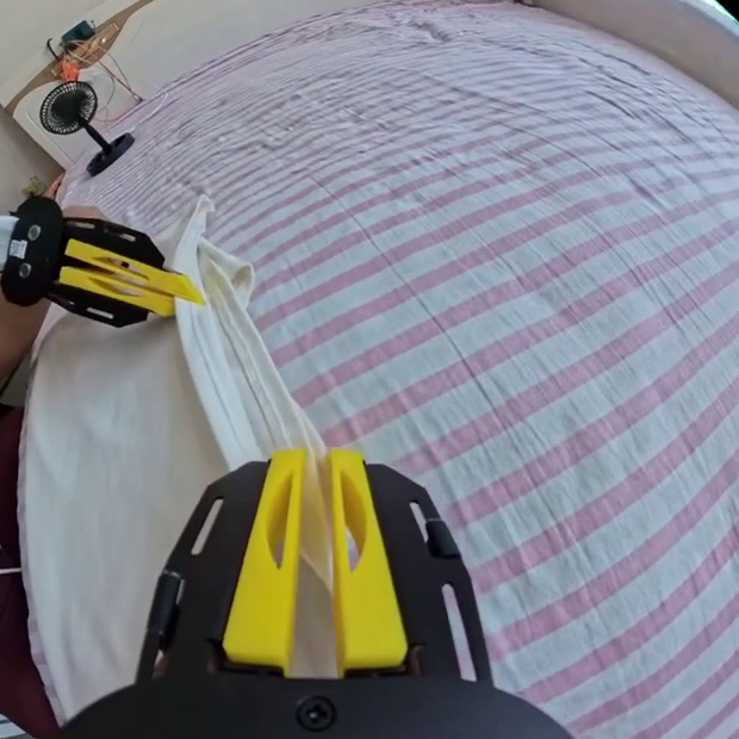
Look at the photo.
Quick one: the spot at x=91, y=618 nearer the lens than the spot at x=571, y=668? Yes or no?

no

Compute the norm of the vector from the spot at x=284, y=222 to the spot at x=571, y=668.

19.5 in

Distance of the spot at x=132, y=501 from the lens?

9.7 in

